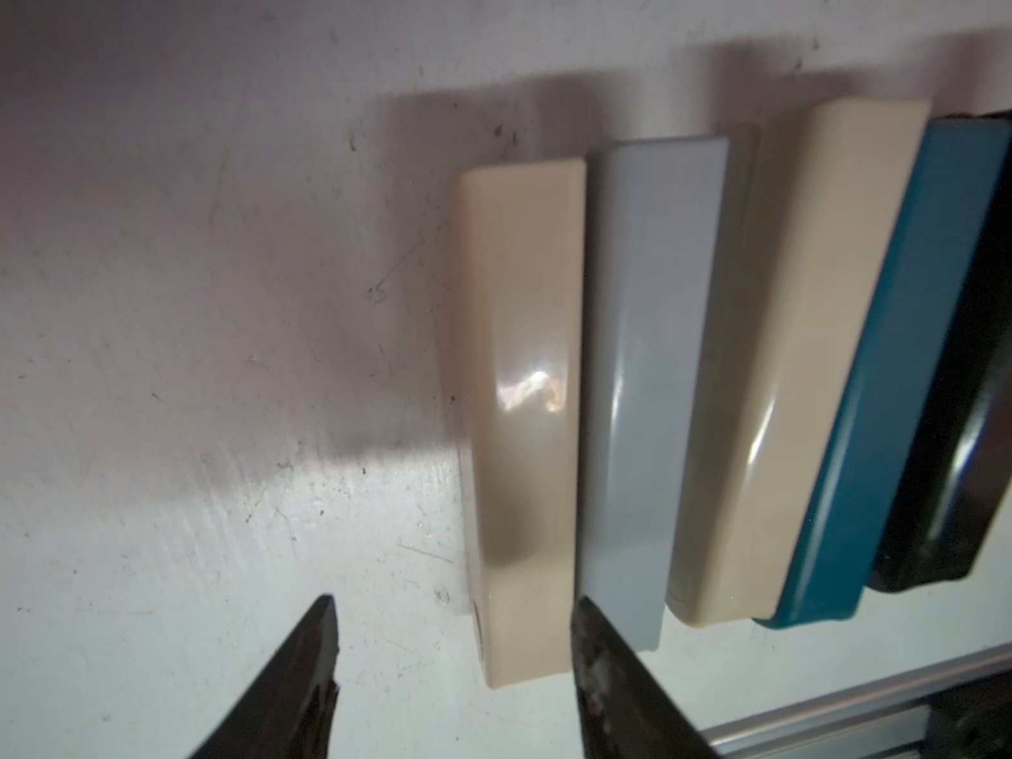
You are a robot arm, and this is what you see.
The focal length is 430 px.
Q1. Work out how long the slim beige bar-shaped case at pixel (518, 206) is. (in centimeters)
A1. Probably 13 centimeters.

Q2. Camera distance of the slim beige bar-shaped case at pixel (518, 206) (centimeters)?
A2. Somewhere near 8 centimeters.

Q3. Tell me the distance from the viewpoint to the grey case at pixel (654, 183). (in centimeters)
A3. Close to 9 centimeters.

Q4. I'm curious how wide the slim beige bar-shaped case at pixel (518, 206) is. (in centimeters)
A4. Best guess: 3 centimeters.

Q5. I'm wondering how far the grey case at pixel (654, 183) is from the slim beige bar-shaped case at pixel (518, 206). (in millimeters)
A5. I'd say 30 millimeters.

